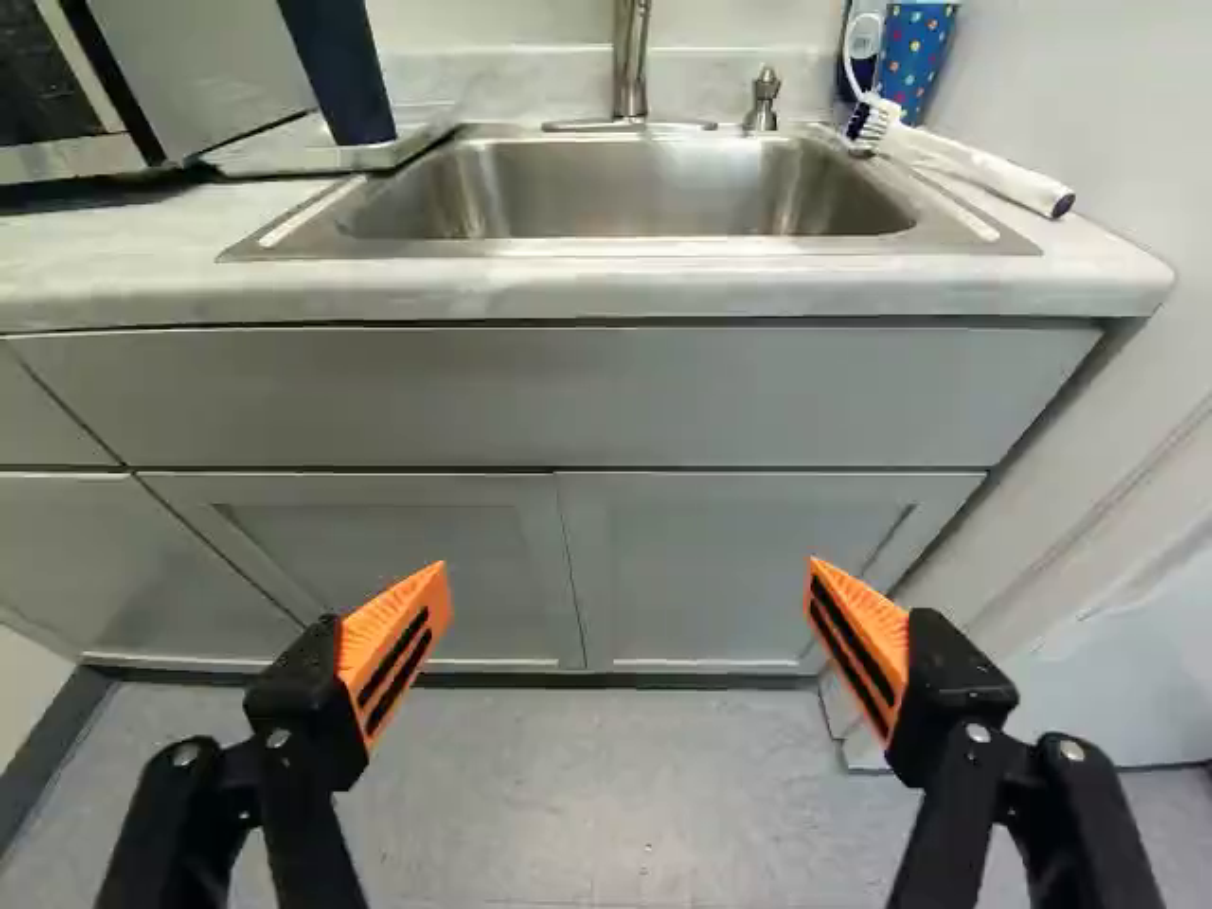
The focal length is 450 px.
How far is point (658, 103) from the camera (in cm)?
71.5
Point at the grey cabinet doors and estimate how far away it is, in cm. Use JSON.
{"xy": [730, 567], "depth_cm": 60.2}
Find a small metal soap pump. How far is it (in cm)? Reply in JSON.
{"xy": [766, 99], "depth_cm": 69.6}
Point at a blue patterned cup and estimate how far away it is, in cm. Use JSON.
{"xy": [913, 52], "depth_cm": 58.9}
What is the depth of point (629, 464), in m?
0.458
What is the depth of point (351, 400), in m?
0.396
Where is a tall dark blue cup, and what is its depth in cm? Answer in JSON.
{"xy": [336, 72], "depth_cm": 46.2}
